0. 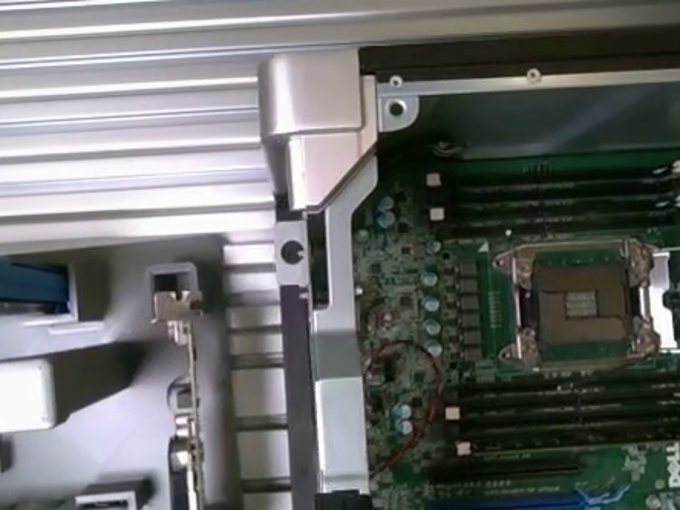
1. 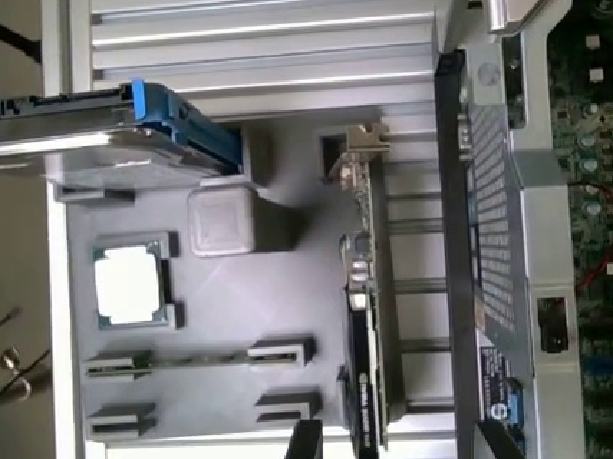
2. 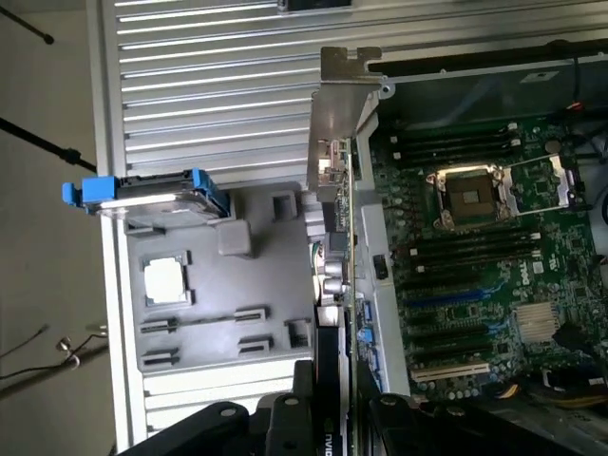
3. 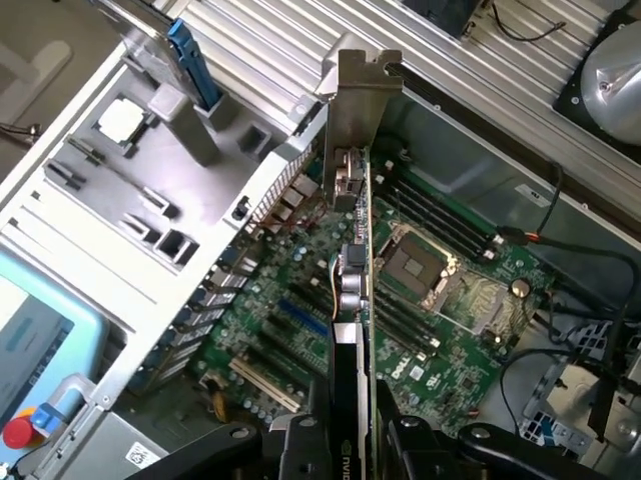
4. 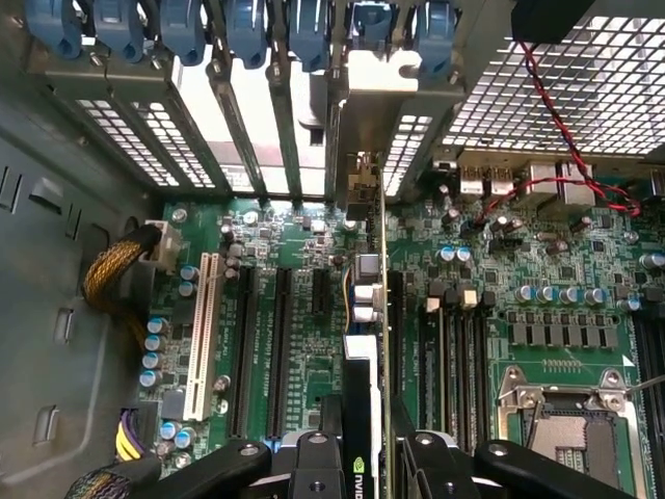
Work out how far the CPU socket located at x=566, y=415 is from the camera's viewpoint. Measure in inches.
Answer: 8.6in
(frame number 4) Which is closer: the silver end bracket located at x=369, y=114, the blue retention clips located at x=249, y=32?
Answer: the blue retention clips
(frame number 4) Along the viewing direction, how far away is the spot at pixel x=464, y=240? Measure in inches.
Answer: 9.5in
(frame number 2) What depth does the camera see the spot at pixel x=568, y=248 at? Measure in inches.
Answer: 17.7in
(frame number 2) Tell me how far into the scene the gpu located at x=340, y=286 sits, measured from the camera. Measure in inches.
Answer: 5.3in
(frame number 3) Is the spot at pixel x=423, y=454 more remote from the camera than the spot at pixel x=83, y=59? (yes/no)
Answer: no
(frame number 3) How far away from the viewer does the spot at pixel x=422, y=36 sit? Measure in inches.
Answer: 19.7in
